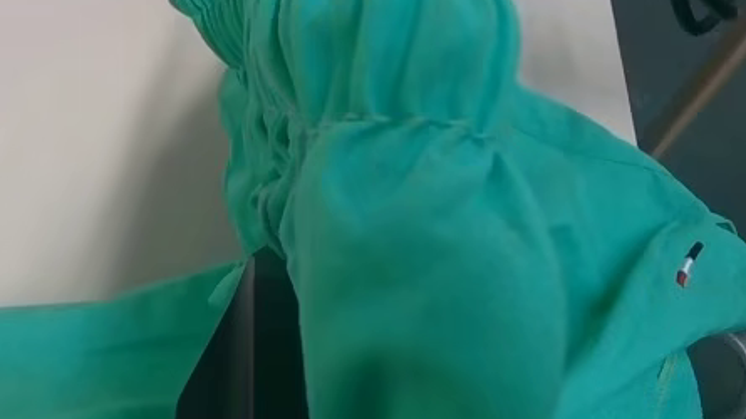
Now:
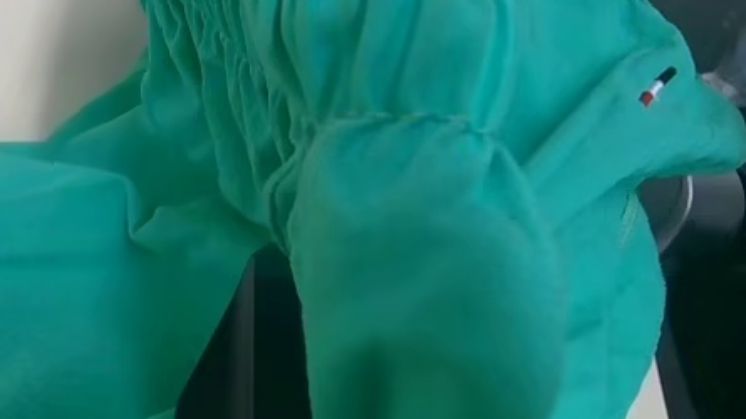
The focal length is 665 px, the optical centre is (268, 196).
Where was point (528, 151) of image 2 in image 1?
[582, 342]
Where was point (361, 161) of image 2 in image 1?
moved
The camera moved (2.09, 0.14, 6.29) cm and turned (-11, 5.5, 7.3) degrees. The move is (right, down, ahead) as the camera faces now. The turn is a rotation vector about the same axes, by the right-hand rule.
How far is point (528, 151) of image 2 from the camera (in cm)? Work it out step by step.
In image 1: (582, 342)
Lens distortion: small
Without the rotation = (582, 342) rotated by (11, -5.5, -7.3) degrees = (510, 175)
Disparity in y = 175 - 151 = 24 px
Pixels from centre = 175 - 196 = -21 px
Depth = (focal length · move down - pixels from centre · move ahead) / disparity = (665 · 0.14 - (-21) · 6.29) / 24 = (93.1 - (-132.09)) / 24 = 225.19 / 24 = 9.4 cm
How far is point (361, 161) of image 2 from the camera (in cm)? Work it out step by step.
In image 1: it moved, so can't triangulate
Depth ≈ 6.4 cm
